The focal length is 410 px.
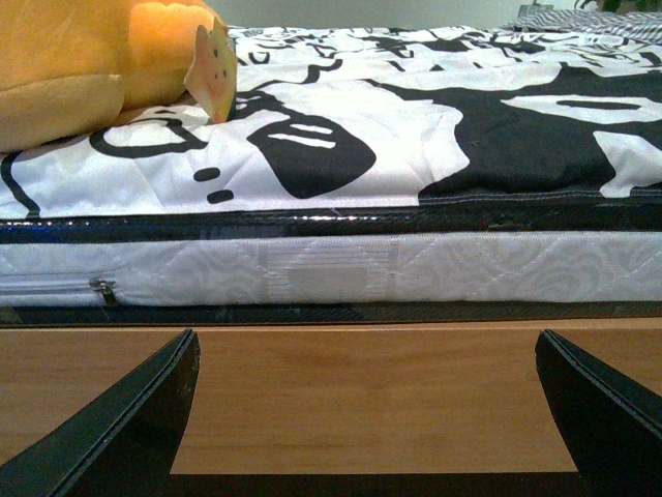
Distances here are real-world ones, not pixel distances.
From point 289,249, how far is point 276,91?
0.201 m

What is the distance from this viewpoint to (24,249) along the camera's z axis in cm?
24.5

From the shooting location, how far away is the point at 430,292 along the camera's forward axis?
25.7 centimetres

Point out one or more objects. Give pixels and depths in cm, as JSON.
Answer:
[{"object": "wooden bed rail", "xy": [362, 393], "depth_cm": 26.6}, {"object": "zipper", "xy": [100, 291], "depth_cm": 25.8}]

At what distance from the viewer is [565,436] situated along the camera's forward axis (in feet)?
0.290

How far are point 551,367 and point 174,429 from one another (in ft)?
0.276

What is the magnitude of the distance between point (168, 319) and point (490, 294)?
206mm

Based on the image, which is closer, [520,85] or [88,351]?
[88,351]

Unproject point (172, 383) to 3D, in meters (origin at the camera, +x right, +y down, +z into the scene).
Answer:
(-0.033, 0.027, 0.084)

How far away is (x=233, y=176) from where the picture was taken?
0.799 ft

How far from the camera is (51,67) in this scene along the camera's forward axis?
0.817 ft

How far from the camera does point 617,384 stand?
77mm

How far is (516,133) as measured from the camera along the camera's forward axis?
10.72 inches

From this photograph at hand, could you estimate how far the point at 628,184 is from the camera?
0.243 m

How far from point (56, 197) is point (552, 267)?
0.301m

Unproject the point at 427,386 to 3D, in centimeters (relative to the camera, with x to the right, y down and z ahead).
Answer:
(6.1, 8.5, 26.2)
